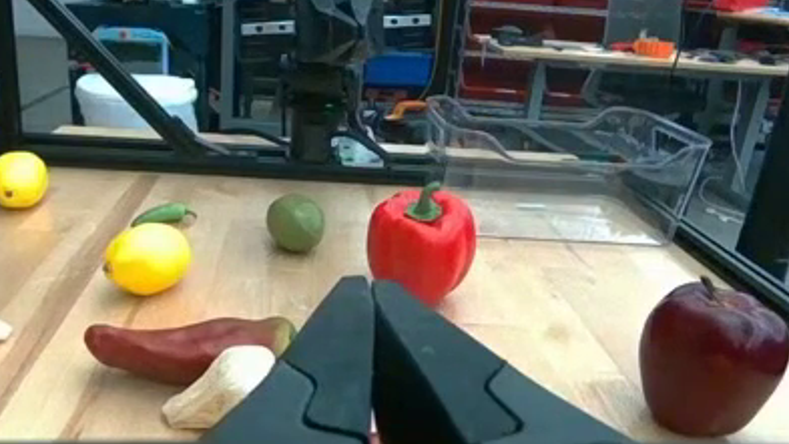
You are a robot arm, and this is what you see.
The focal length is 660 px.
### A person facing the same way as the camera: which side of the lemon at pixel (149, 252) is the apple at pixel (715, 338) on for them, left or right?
right

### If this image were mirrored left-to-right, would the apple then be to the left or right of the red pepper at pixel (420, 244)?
left

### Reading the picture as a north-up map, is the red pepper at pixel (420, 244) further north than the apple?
yes

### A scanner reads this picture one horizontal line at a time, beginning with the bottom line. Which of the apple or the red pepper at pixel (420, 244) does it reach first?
the apple

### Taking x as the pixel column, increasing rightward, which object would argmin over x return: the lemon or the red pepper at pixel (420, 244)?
the lemon

